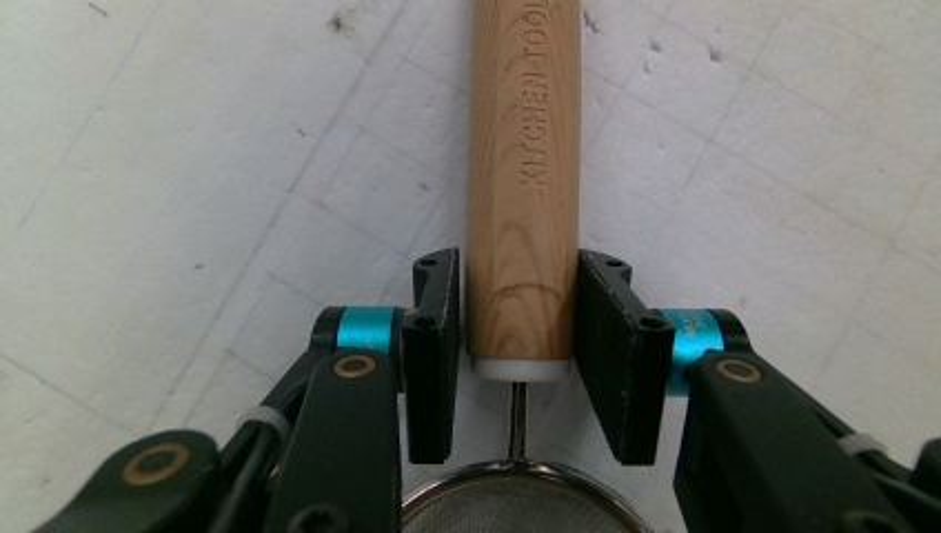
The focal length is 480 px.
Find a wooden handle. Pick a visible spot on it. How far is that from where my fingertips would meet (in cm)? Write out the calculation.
Where the fingertips would meet: at (511, 298), depth: about 11.4 cm
Wooden handle: at (527, 29), depth: about 8.5 cm
Ahead = object depth - fingertip depth = 8.5 - 11.4 = -2.9 cm
Right of the fingertips: about 0.0 cm
Down from the fingertips: about -4.9 cm
Total distance = sqrt(ahead^2 + right^2 + down^2) = sqrt((-2.9)^2 + 0.0^2 + (-4.9)^2) = 5.7 cm
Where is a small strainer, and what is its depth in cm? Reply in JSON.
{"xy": [513, 494], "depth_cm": 9.7}
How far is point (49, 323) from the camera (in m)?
0.109
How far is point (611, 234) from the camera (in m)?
0.111
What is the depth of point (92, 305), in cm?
10.9
